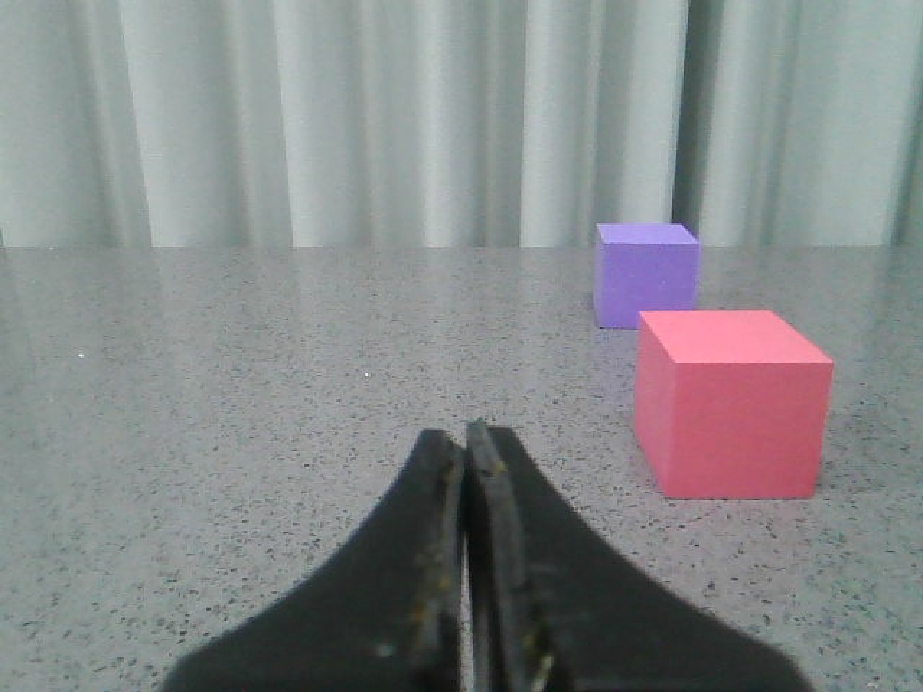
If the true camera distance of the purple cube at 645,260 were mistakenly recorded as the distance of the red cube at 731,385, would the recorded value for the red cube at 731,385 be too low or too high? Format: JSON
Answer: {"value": "too high"}
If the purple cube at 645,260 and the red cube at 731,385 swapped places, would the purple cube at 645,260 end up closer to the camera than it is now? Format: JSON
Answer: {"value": "yes"}
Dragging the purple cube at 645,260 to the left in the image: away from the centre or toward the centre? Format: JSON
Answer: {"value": "toward the centre"}
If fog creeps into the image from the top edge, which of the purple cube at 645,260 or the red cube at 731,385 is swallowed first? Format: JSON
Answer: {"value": "the purple cube"}
